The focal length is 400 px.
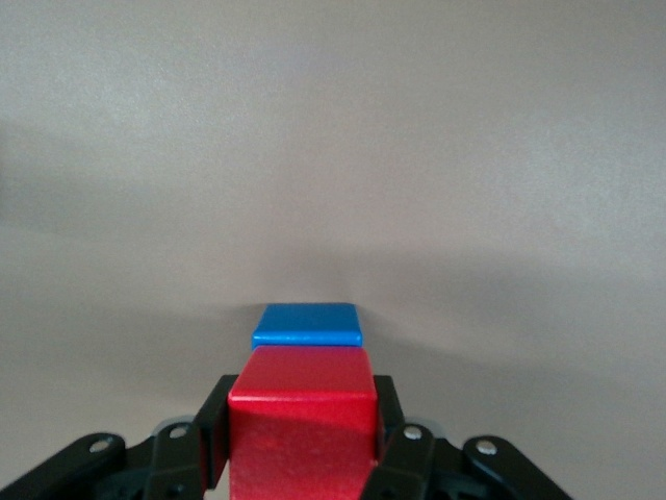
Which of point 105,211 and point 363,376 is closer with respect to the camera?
point 363,376

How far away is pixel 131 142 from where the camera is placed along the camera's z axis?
0.205 m

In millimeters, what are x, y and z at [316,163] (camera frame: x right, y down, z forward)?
(-10, -46, 209)

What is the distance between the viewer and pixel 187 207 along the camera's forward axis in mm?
210

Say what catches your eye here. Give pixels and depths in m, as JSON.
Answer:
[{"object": "small solid blue cube", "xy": [309, 324], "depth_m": 0.185}, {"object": "red cube", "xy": [304, 431], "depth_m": 0.132}]

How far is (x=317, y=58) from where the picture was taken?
202mm

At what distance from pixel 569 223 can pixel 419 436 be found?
16.3 centimetres

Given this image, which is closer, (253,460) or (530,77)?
(253,460)

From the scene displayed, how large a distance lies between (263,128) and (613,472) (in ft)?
0.939

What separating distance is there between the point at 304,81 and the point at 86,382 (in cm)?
20.2

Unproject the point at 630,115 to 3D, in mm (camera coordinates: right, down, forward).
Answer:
(156, -72, 211)

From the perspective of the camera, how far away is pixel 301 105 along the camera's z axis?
8.06 inches

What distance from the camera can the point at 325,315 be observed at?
199 millimetres

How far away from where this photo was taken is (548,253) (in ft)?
0.723

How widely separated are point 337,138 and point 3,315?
0.666ft

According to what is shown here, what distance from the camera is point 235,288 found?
0.714 feet

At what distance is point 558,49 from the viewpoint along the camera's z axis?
8.06 inches
